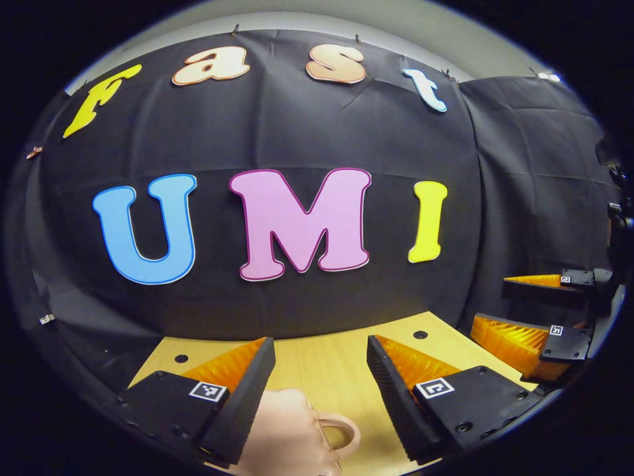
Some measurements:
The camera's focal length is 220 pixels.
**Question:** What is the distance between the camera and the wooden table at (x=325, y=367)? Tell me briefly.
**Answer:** Depth: 51.8 centimeters.

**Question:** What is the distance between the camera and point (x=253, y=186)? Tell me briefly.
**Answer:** Depth: 49.5 centimeters.

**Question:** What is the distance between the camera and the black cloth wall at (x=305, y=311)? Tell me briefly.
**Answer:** Depth: 62.4 centimeters.

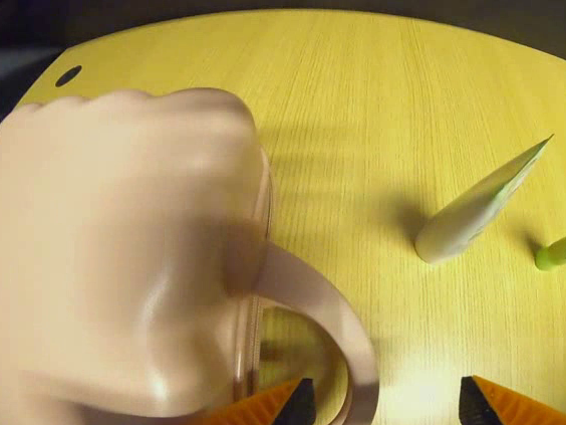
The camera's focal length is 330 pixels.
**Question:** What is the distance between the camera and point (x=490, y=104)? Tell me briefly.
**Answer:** Depth: 29.5 centimeters.

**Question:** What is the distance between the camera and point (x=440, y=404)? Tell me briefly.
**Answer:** Depth: 18.5 centimeters.

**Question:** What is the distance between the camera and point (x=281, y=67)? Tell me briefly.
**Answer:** Depth: 33.3 centimeters.

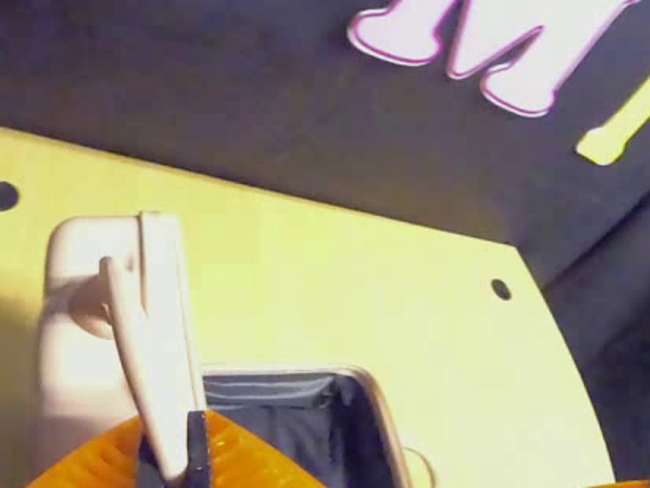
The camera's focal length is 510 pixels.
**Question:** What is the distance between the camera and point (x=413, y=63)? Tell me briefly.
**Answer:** Depth: 54.3 centimeters.

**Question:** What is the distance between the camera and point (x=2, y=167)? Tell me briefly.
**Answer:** Depth: 51.5 centimeters.

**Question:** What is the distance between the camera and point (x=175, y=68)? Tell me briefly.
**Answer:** Depth: 49.5 centimeters.

